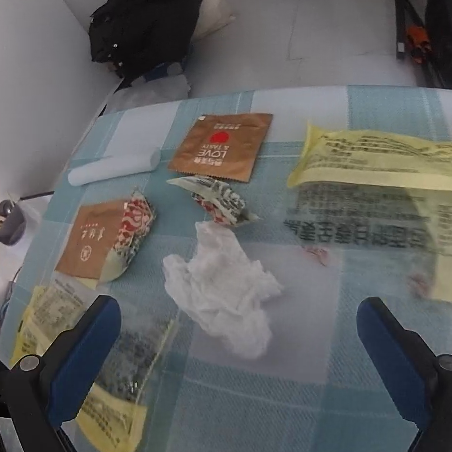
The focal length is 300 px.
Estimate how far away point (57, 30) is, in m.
0.79
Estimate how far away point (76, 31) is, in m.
0.88
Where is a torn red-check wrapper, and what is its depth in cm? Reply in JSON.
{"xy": [223, 200], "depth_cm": 16.6}
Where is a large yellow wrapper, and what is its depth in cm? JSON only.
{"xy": [402, 193], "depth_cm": 13.5}
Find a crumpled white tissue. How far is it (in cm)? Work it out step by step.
Position in the image: (223, 289)
Opposite edges: (197, 324), (256, 260)
Size in pixels = sqrt((256 - 197)^2 + (324 - 260)^2) = 87 px
Physical size: about 4.5 cm
Depth = focal length * physical size / size in pixels = 300 * 4.5 / 87 = 15.5 cm
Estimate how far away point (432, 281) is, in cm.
11.8
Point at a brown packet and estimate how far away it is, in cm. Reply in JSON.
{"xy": [223, 147], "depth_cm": 20.2}
